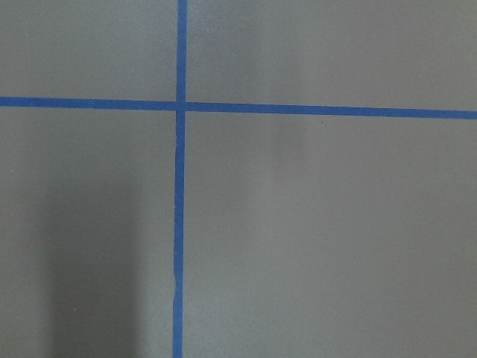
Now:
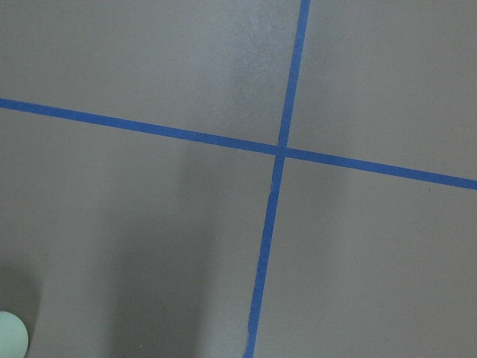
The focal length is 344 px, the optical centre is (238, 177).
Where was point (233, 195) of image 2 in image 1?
[141, 155]
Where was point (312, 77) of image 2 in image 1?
[200, 30]
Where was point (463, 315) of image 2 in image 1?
[364, 228]
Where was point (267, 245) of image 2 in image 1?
[181, 196]
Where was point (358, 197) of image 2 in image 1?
[259, 138]
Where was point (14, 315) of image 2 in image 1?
out of view
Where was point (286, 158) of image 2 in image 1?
[186, 112]
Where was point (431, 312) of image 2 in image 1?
[336, 231]
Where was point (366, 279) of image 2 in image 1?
[276, 211]
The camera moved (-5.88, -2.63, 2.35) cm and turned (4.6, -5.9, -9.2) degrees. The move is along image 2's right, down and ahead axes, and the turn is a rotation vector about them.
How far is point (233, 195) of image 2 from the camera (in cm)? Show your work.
Match in image 1: (141, 155)
Lens distortion: small
Corrected for the turn = (141, 155) rotated by (-4.6, 5.9, 9.2) degrees = (181, 171)
Disparity in x = 181 - 233 = -52 px
Pixels from centre = 181 - 238 = -57 px
Depth = (focal length · move right - pixels from centre · move ahead) / disparity = (344 · (-5.88) - (-57) · 2.35) / (-52) = (-2022.72 - (-133.95)) / (-52) = -1888.77 / (-52) = 36.3 cm
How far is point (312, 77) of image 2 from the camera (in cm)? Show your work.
Match in image 1: (200, 30)
Lens distortion: small
Corrected for the turn = (200, 30) rotated by (-4.6, 5.9, 9.2) degrees = (257, 61)
Disparity in x = 257 - 312 = -55 px
Pixels from centre = 257 - 238 = 19 px
Depth = (focal length · move right - pixels from centre · move ahead) / disparity = (344 · (-5.88) - 19 · 2.35) / (-55) = (-2022.72 - 44.65) / (-55) = -2067.37 / (-55) = 37.6 cm
